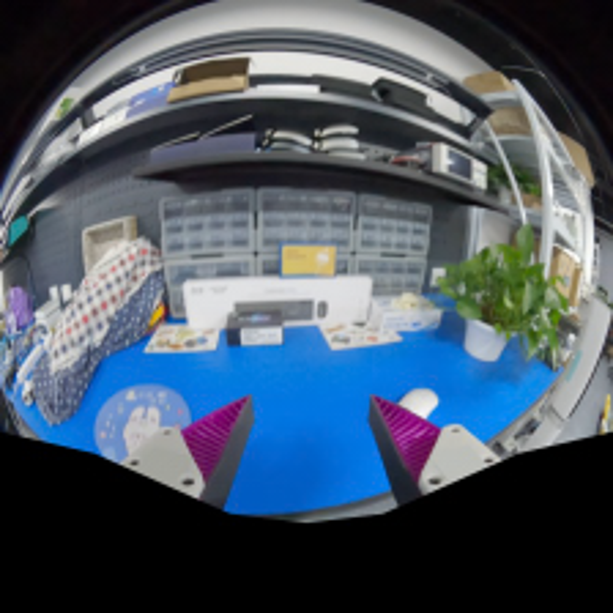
Need depth of the potted plant at pixel (507,288) from the camera. Use centimetres. 39.0 centimetres.
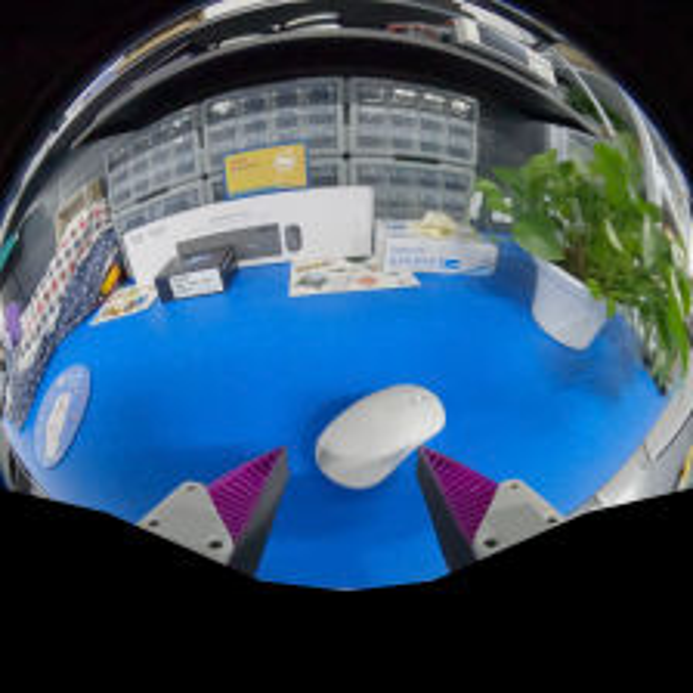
Need depth of the white pot at pixel (567,307) from the camera. Use centimetres. 27.3 centimetres.
